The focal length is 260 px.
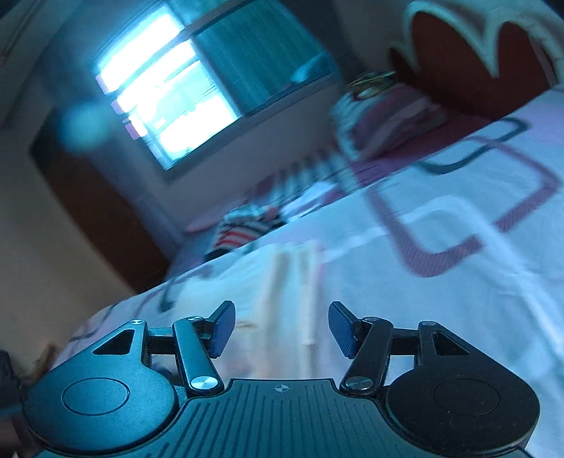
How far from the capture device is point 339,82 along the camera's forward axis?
1.51 metres

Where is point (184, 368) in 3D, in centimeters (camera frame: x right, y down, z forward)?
(-2.6, 3.3, 6.1)

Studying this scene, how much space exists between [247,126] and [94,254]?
2.06m

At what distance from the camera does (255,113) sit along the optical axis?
66.95 inches

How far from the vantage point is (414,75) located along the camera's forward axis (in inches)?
46.72

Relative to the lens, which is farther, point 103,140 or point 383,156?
point 103,140

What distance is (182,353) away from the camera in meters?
0.07

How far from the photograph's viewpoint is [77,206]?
79.27 inches

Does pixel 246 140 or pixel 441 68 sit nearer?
pixel 441 68

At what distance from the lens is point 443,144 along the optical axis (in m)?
0.88

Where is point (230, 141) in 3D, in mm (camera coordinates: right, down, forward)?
(-377, -751, 1793)

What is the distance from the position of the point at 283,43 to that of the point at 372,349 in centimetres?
214.8

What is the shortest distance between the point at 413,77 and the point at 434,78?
24.4 centimetres

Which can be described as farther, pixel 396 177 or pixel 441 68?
pixel 441 68

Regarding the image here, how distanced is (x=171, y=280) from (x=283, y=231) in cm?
30.3

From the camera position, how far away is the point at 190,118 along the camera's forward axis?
186.9 centimetres

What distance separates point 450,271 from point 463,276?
1.6cm

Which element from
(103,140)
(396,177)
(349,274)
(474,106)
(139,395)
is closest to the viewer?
(139,395)

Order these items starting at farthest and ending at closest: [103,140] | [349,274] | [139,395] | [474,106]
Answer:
[103,140] > [474,106] > [349,274] > [139,395]

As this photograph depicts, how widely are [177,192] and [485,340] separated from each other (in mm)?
2159

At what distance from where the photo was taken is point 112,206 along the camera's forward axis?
78.90 inches

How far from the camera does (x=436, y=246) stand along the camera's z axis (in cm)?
23.9

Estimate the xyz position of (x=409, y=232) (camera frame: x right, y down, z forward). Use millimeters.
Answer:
(147, -14, 280)
